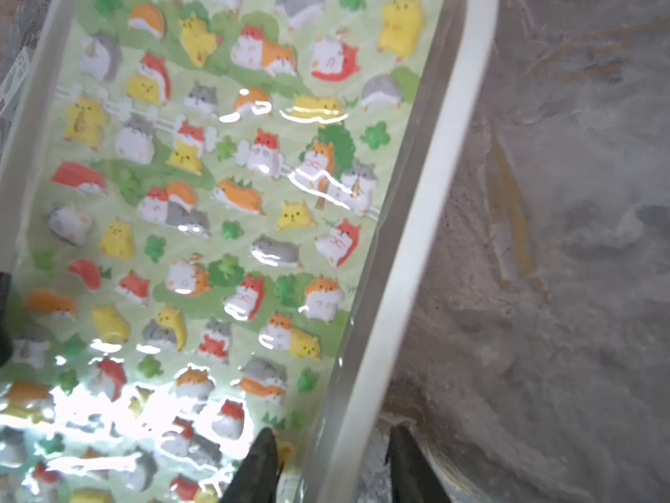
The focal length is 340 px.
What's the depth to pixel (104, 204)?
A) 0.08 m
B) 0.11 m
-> B
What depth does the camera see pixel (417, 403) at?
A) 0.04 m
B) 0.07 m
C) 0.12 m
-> C
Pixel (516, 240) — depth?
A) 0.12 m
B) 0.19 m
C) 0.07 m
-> A
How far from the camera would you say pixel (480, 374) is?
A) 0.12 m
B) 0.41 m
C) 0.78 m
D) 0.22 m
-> A
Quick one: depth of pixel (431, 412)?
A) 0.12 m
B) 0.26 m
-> A
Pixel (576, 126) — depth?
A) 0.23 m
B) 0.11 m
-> B
